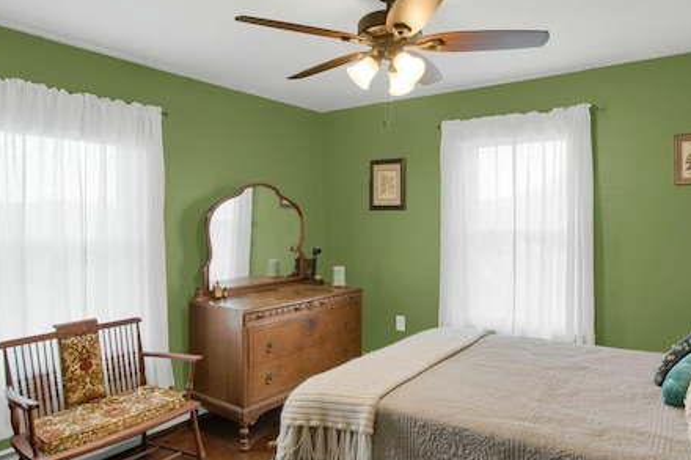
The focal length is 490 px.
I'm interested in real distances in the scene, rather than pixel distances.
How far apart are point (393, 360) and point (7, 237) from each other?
2165 mm

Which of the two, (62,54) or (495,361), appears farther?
(62,54)

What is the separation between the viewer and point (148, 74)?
136 inches

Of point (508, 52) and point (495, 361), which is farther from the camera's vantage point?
point (508, 52)

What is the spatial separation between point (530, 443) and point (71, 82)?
123 inches

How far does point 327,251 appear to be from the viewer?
487 centimetres

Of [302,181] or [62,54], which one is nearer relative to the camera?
[62,54]

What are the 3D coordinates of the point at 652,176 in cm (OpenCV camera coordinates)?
(208, -36, 328)

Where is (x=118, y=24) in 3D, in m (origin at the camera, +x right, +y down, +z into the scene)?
(-1.24, -1.13, 2.75)

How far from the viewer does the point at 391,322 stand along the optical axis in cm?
448

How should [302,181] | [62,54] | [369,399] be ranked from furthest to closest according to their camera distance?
[302,181], [62,54], [369,399]

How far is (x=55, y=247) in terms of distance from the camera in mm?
2909

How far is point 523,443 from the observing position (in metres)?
1.61

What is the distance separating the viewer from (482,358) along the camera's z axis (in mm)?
2480

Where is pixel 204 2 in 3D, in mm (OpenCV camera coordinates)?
(-690, -1125, 2463)

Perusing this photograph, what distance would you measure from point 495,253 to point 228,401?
2.24m

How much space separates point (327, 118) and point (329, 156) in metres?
0.37

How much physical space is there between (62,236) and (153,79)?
1.25 m

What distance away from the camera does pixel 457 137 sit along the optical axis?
400 cm

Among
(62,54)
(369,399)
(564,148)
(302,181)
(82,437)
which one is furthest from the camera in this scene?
(302,181)

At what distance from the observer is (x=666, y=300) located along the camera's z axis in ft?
10.6

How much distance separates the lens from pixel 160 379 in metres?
3.28

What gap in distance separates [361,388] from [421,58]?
1399 millimetres
